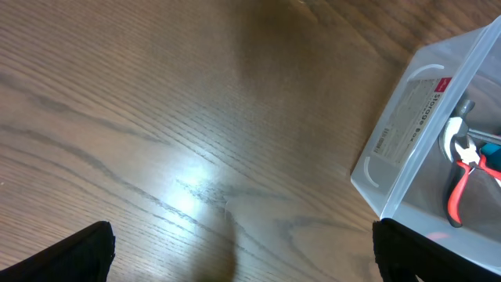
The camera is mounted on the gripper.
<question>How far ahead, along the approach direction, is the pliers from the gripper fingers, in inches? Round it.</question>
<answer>Approx. 7 inches.</answer>
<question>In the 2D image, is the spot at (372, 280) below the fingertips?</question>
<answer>Yes.</answer>
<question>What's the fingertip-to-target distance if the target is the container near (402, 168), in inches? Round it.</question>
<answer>Estimated at 6 inches.</answer>
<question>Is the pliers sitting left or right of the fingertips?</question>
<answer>My answer: right.</answer>
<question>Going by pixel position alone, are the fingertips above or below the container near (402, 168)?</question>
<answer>The fingertips appear below the container near (402, 168) in the frame.</answer>
